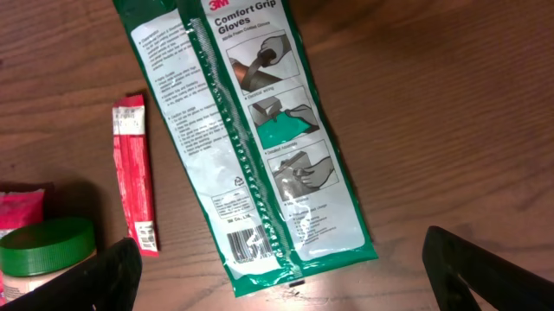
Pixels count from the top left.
Input: For someone opposite the camera, to bring the green lid closer to the barcode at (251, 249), should I say move it to your left or right?
Output: Left
Input: Which way does the green lid slide in the picture if it's pulled toward the barcode, right or left?
Output: Right
Input: If every pixel's x were replaced by width minus x, which side would the red snack bag at (127, 111) land on, right or left?
Output: Right
